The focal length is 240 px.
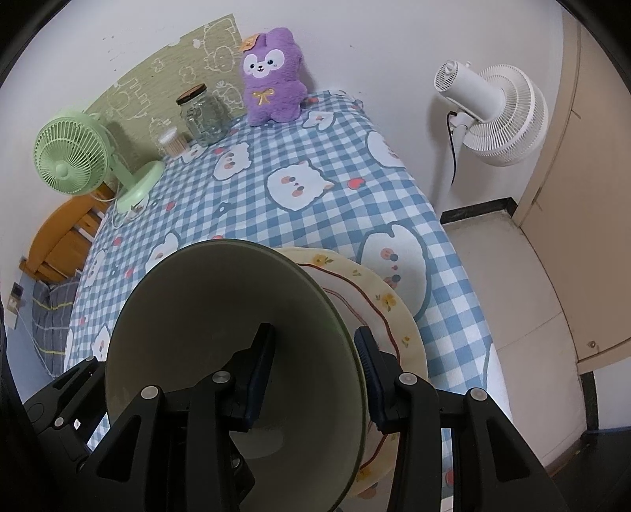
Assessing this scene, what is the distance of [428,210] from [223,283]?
23.3cm

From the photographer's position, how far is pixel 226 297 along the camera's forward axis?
114mm

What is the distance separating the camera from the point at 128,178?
44.4 centimetres

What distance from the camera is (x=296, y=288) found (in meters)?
0.084

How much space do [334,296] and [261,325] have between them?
73mm

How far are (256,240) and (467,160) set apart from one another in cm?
88.8

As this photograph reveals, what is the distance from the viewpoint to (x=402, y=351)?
14.3 centimetres

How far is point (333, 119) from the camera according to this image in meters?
0.366

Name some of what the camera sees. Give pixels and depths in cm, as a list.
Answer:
- bowl (221, 315): 12.0 cm
- floral plate (391, 315): 15.7 cm

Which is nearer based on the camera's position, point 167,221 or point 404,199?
point 404,199

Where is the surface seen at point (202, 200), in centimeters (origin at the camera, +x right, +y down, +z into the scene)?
(-18.2, -11.4, 35.5)

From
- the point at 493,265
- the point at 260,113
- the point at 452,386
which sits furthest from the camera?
the point at 493,265

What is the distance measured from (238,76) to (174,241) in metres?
0.414

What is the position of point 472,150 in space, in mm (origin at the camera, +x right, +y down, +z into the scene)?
(386, -294, 446)

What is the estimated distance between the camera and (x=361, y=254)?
0.238 metres

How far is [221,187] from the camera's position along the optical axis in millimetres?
358

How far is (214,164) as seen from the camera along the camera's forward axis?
1.340 feet

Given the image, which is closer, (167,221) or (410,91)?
(167,221)
